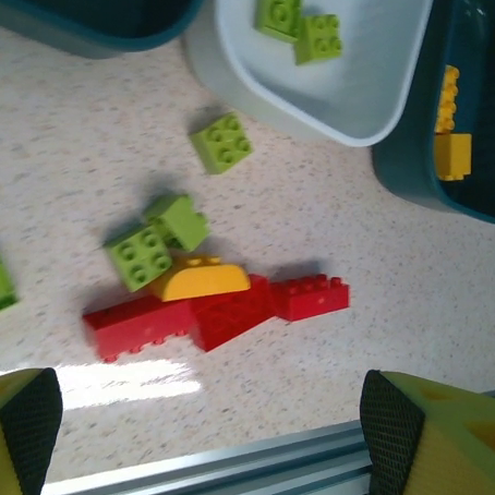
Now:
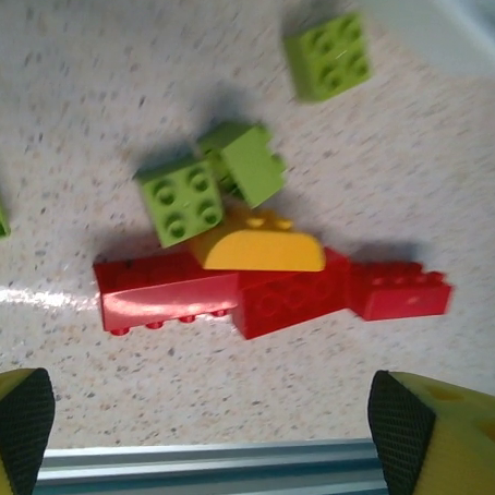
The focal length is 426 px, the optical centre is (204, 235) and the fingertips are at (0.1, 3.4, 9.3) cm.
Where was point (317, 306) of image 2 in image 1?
[252, 318]
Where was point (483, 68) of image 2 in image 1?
[318, 136]
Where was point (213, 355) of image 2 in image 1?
[184, 374]
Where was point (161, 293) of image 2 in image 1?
[135, 325]
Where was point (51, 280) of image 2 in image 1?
[51, 334]
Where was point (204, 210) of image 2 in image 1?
[157, 260]
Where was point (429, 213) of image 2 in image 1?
[321, 236]
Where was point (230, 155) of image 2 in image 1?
[168, 218]
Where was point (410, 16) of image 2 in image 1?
[265, 113]
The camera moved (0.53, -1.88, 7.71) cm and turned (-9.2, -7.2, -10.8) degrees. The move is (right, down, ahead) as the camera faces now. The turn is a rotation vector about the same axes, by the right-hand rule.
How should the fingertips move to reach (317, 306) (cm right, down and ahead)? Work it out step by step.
Same point in image 1: (252, 318)
Lens distortion: small
Corrected for the turn = (252, 318) rotated by (9.2, 7.2, 10.8) degrees = (295, 262)
Parallax in y = 262 − 306 = -44 px
Pixels from centre = 262 − 235 = 27 px
Depth = (focal length × move down − pixels from centre × move ahead) / parallax = (426 × (-1.88) − 27 × 7.71) / (-44) = (-800.88 − 208.17) / (-44) = -1009.05 / (-44) = 22.9 cm
Right of the camera = (x − centre x) × depth / focal length = (317 − 204) × 22.9 / 426 = 6.1 cm
Down from the camera = (y − centre y) × depth / focal length = (306 − 235) × 22.9 / 426 = 3.8 cm
From the fingertips = (right, down, depth) − fingertips = (6.1, 3.8, 22.9) − (0.1, 3.4, 9.3) = (6.0, 0.4, 13.6) cm
Would the fingertips close on that exact spot? no
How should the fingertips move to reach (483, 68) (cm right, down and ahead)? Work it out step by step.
Same point in image 1: (318, 136)
Lens distortion: small
Corrected for the turn = (318, 136) rotated by (9.2, 7.2, 10.8) degrees = (410, 85)
Parallax in x = 410 − 483 = -73 px
Pixels from centre = 410 − 204 = 206 px
Depth = (focal length × move right − pixels from centre × move ahead) / parallax = (426 × 0.53 − 206 × 7.71) / (-73) = (225.78 − 1588.26) / (-73) = -1362.48 / (-73) = 18.7 cm
Right of the camera ≈ 12.5 cm
Down from the camera ≈ -7.4 cm
From the fingertips = (right, down, depth) − fingertips = (12.5, -7.4, 18.7) − (0.1, 3.4, 9.3) = (12.4, -10.8, 9.4) cm
Would the fingertips close on that exact spot? no
